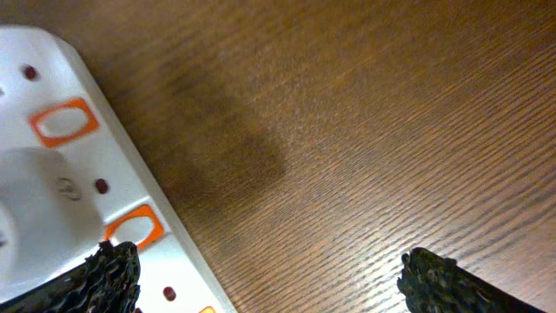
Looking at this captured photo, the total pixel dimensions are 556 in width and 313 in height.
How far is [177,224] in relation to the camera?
0.137m

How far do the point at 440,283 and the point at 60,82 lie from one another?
0.523 feet

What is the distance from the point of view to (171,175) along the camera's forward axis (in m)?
0.145

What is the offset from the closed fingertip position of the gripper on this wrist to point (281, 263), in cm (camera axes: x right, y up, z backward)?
(0.4, -2.3, -5.6)

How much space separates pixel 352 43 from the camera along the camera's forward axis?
154 millimetres

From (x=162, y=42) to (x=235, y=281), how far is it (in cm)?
13.1

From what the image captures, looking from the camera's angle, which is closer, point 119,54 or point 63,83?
point 63,83

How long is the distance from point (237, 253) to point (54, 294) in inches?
3.73

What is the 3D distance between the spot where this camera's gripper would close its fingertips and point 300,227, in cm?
5.9

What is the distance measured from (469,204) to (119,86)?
203 mm

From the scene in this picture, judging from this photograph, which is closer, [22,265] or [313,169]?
[22,265]

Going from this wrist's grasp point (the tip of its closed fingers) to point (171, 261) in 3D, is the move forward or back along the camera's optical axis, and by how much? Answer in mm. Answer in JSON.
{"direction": "forward", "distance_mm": 30}

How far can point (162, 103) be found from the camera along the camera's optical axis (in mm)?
145

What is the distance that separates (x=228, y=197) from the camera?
148 mm

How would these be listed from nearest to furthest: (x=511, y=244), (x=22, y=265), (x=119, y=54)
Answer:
1. (x=22, y=265)
2. (x=119, y=54)
3. (x=511, y=244)

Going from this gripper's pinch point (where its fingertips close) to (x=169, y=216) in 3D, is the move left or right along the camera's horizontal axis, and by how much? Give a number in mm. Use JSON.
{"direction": "left", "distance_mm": 50}

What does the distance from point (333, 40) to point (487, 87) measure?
0.311ft

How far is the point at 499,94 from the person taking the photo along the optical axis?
0.533 ft

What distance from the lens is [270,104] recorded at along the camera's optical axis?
0.150m

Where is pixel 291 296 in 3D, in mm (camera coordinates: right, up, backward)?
(9, -76, -152)

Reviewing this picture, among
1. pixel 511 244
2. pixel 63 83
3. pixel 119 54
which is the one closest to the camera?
pixel 63 83

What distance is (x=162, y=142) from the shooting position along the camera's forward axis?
14.5 cm

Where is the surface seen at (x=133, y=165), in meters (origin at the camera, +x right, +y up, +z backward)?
(-0.064, -0.004, -0.127)

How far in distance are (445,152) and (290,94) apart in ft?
0.309

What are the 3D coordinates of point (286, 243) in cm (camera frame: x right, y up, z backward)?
(0.6, -4.7, -15.1)

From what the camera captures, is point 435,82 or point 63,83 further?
point 435,82

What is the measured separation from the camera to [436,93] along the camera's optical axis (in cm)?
15.9
